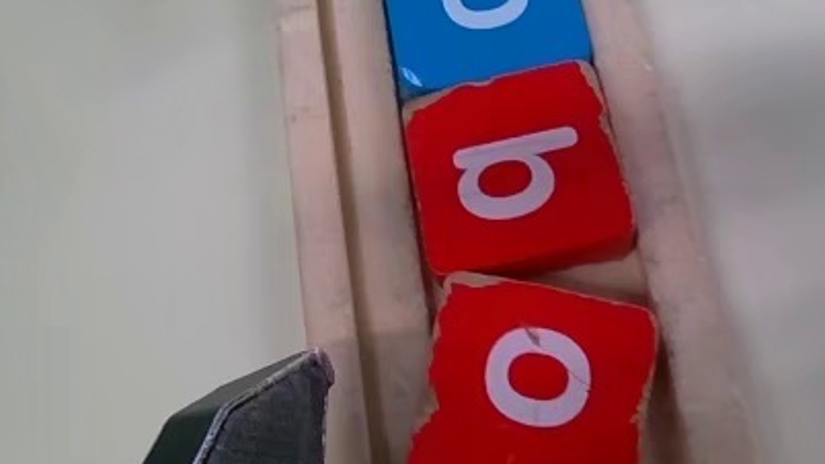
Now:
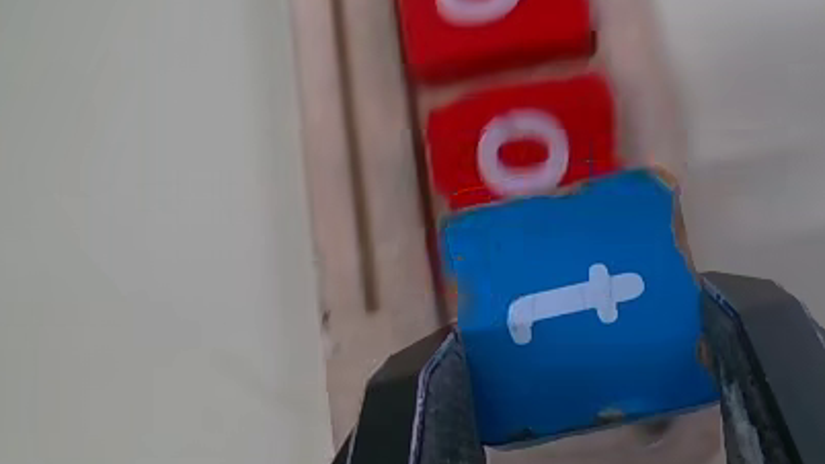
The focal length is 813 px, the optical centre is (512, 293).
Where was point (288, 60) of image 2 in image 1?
[304, 257]
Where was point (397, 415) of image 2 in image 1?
on the gripper
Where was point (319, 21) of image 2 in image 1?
[336, 212]
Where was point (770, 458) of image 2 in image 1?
on the gripper
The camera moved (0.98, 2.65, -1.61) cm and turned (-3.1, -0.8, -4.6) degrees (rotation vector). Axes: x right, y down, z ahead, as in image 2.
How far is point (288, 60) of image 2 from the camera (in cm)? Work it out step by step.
Match in image 1: (304, 257)
Lens distortion: small
Without the rotation = (304, 257) rotated by (3.1, 0.8, 4.6) degrees = (320, 197)
Shift in y = 197 - 60 = 137 px
Pixels from centre = 197 - 293 = -96 px
Depth = (focal length * move down - pixels from centre * move ahead) / shift = (813 * 2.65 - (-96) * (-1.61)) / 137 = (2154.45 - 154.56) / 137 = 1999.89 / 137 = 14.6 cm
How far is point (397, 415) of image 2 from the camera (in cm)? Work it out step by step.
Match in image 1: it moves with the camera, so can't triangulate
Depth by eye: about 7.7 cm
